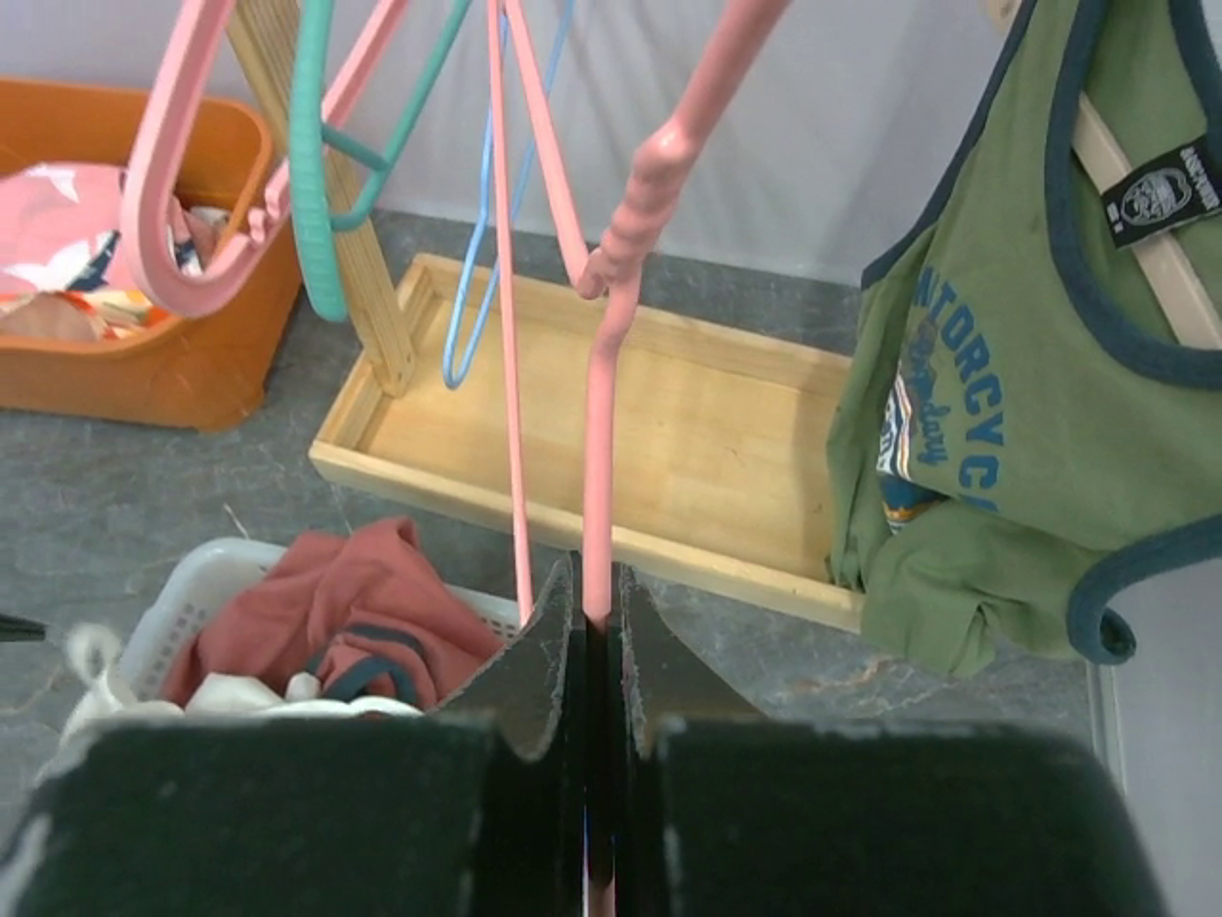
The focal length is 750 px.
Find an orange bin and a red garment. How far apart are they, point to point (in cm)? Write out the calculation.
Orange bin: at (188, 371), depth ≈ 59.9 cm
Red garment: at (346, 610), depth ≈ 49.8 cm
Difference in the image plane ≈ 23.8 cm
Depth difference = 59.9 − 49.8 = 10.1 cm
Straight-line distance = √(difference in the image plane² + depth difference²) = √(23.8² + 10.1²) = 25.9 cm
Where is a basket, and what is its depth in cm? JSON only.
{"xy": [222, 568], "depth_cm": 53.7}
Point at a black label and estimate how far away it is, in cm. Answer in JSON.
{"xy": [1173, 190], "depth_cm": 31.9}
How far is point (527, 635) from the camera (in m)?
0.099
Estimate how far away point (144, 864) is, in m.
0.031
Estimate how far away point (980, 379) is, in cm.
42.9
